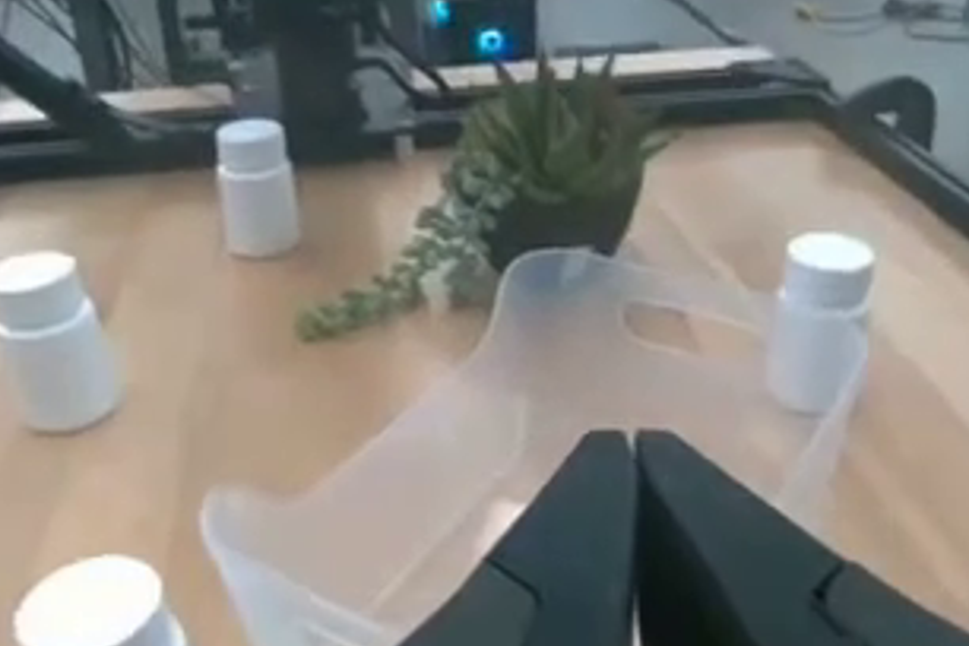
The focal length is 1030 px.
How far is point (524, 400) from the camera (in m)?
0.439
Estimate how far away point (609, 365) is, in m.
0.438
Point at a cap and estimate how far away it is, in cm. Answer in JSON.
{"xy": [99, 634], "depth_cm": 25.5}
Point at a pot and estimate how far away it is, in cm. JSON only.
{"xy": [584, 223], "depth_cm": 52.1}
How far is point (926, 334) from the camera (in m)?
0.507
